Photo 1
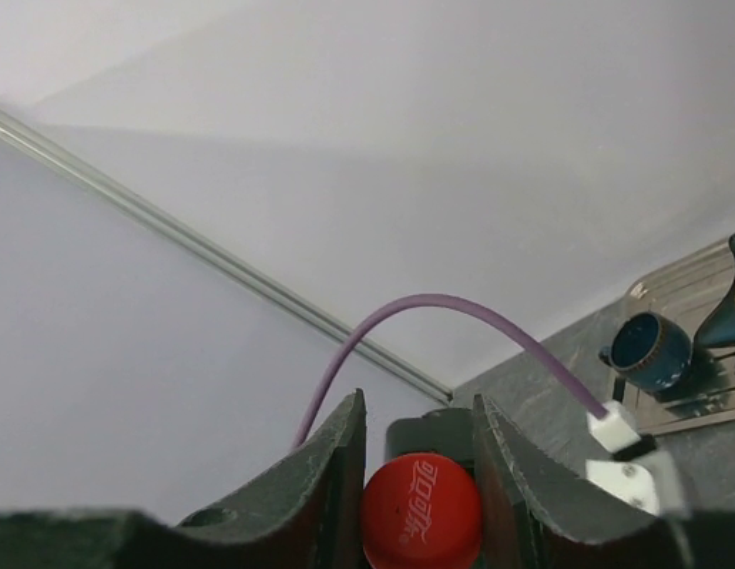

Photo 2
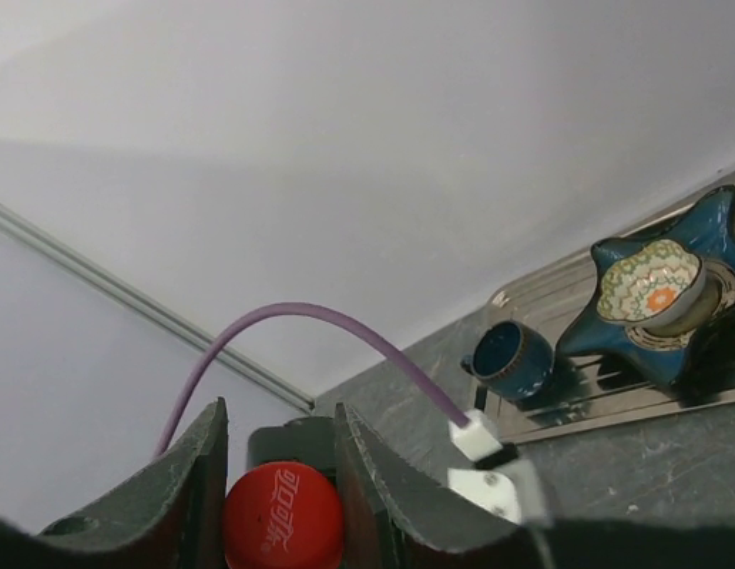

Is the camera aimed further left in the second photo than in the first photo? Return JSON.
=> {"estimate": "no"}
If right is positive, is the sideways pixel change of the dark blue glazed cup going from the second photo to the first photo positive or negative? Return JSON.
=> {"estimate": "positive"}
